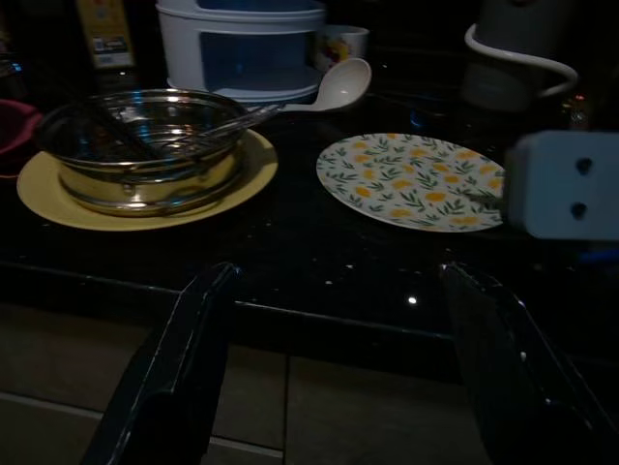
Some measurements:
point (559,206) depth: 18 centimeters
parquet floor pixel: not in this picture
